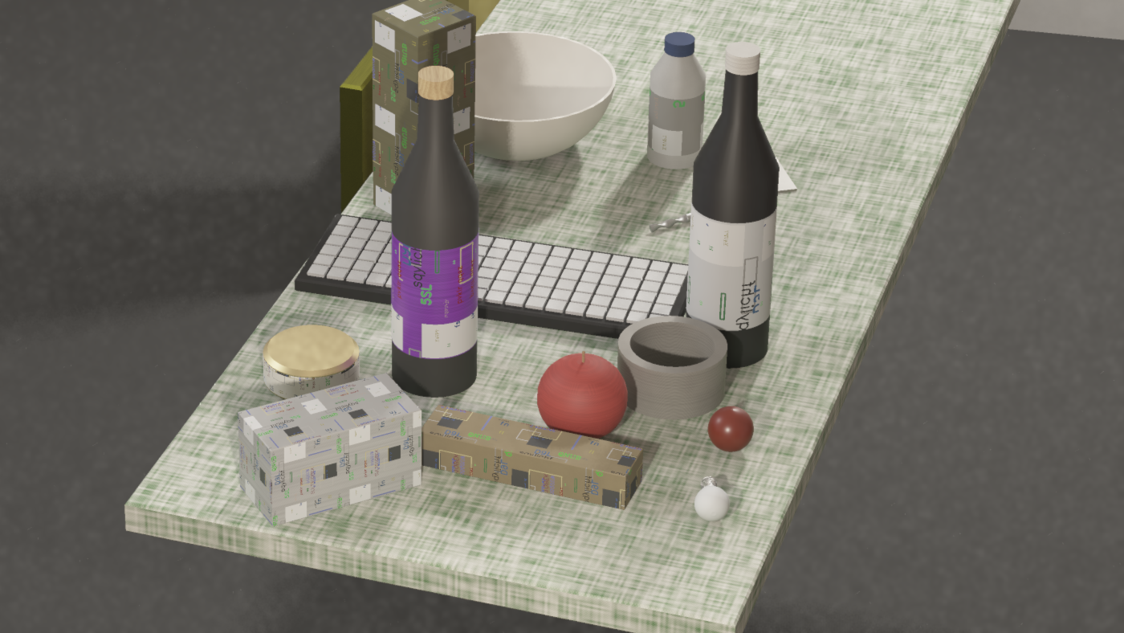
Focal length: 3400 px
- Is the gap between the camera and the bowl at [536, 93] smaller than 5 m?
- Yes
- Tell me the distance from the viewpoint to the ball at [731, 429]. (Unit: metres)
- 2.91 m.
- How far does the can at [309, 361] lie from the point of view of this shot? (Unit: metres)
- Estimated at 2.98 m.
